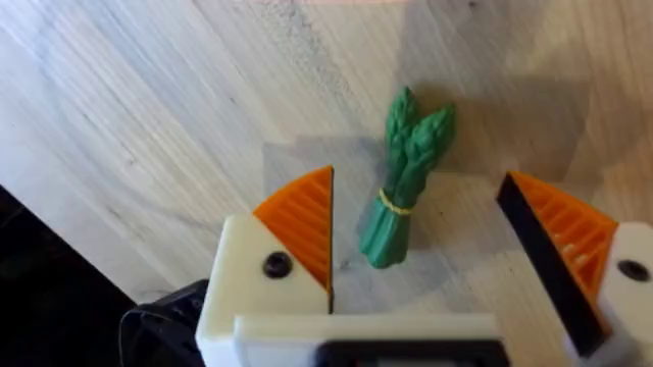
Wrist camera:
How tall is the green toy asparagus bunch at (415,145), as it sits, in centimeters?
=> About 2.9cm
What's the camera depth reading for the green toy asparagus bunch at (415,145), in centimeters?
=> About 16.9cm
